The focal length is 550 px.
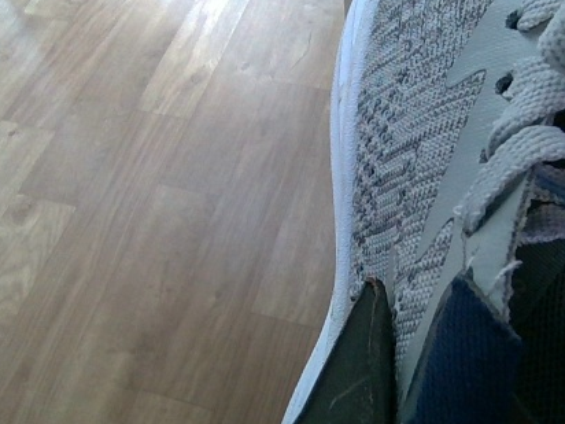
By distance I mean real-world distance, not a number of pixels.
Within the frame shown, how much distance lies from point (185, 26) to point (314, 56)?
0.828ft

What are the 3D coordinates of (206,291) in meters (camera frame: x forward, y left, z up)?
(0.745, 0.099, -0.104)

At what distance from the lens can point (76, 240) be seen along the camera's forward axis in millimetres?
816

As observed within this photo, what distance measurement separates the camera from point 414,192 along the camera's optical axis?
87 millimetres

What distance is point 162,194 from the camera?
0.832 m

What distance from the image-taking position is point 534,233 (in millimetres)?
74

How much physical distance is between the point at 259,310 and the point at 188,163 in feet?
0.871

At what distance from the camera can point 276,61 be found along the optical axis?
3.048ft

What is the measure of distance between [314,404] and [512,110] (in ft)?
0.154

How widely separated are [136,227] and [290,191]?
22.5 centimetres

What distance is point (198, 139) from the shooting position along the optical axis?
87.1cm

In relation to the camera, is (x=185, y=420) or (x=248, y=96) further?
(x=248, y=96)

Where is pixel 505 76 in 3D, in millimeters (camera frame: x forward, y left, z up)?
(81, -35, 21)

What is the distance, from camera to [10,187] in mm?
882

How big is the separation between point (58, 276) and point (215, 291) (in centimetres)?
22.6

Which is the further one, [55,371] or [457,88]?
[55,371]

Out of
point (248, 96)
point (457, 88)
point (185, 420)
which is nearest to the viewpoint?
point (457, 88)

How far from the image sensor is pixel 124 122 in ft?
2.989

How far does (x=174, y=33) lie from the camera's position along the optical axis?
0.991 m

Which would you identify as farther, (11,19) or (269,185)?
(11,19)

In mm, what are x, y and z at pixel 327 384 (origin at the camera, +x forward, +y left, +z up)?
(73, -6, -23)

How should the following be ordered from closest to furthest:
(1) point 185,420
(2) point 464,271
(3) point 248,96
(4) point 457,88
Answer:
(2) point 464,271 → (4) point 457,88 → (1) point 185,420 → (3) point 248,96

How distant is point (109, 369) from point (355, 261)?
68.6cm
